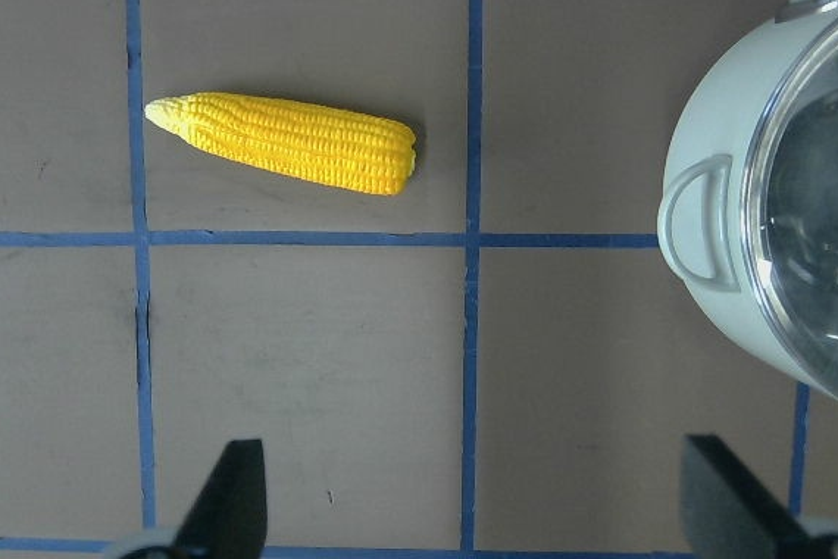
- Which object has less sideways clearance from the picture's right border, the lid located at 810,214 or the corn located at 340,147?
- the lid
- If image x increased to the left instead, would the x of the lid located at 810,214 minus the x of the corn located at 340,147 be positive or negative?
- negative
